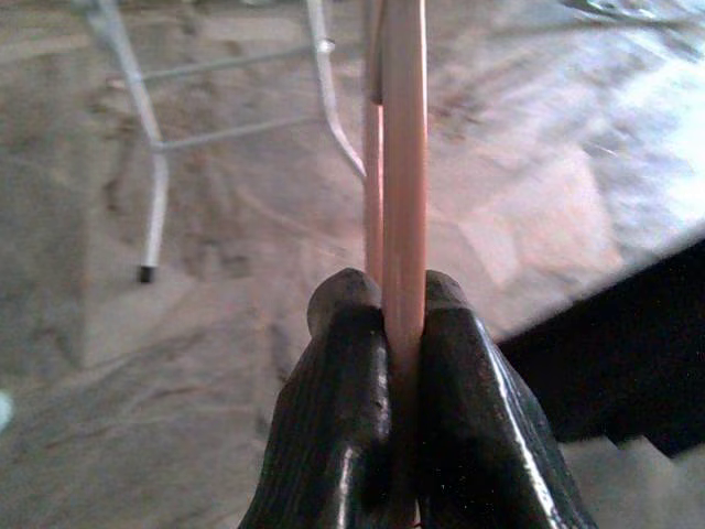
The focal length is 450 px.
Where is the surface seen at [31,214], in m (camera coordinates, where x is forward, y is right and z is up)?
(0.925, -0.658, 0.088)

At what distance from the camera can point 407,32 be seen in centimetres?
6.6

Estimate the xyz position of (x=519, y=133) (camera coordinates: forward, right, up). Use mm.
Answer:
(1066, 397, 293)

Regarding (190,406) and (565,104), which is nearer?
(190,406)

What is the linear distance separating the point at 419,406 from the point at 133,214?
38.64 inches

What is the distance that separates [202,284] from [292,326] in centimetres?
19.4

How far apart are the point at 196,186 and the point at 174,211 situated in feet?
0.237

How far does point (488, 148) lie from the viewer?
3.404 feet

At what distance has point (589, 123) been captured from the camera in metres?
1.091

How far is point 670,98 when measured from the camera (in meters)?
1.149

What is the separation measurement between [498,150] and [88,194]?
35.60 inches

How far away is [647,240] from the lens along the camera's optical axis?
930mm

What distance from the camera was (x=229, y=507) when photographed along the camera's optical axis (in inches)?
27.06

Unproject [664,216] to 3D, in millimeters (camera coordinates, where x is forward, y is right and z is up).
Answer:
(962, 671, 87)

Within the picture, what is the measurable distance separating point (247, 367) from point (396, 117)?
0.783 m

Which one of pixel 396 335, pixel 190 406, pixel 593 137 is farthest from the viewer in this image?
pixel 593 137

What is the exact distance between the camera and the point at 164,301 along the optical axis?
84.3 cm

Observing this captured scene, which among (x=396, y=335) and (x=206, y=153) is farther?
(x=206, y=153)

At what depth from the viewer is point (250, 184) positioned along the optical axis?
3.173ft

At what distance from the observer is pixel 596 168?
1022mm

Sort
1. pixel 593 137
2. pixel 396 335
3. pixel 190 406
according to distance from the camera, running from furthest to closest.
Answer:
pixel 593 137 > pixel 190 406 > pixel 396 335

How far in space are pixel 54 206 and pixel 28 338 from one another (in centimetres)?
27.9
